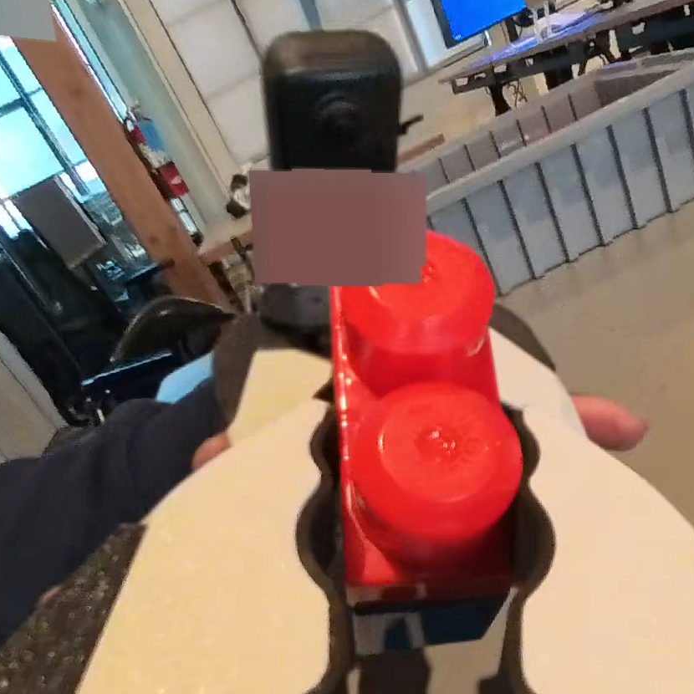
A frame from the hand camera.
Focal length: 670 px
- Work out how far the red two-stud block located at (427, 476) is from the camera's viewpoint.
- 0.096 meters
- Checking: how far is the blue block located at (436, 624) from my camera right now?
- 0.120 meters
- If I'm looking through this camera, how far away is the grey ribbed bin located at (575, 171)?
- 0.554 meters
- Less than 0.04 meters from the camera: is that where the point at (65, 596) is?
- no
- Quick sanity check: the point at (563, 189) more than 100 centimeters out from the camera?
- no
